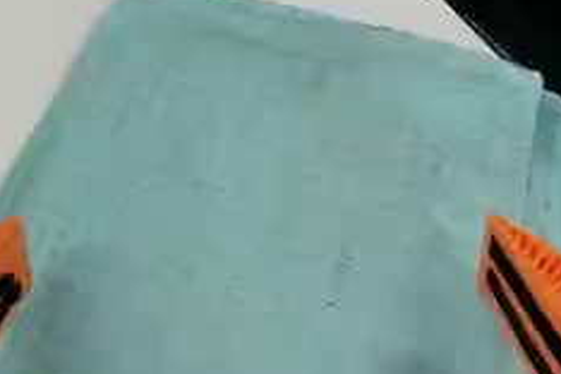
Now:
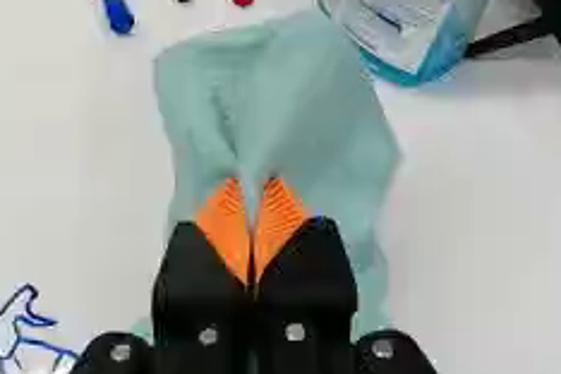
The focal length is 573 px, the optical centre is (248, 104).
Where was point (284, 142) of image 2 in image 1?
out of view
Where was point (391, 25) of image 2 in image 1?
out of view
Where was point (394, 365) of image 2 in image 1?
on the gripper
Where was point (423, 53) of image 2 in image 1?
out of view
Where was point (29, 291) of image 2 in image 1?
out of view
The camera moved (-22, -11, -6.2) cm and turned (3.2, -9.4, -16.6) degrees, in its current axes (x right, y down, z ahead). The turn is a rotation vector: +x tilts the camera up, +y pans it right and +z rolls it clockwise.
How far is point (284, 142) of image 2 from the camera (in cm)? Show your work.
In image 1: out of view, so can't triangulate
Estimated depth ≈ 18.5 cm
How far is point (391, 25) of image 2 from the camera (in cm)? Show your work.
In image 1: out of view, so can't triangulate
Estimated depth ≈ 35.2 cm
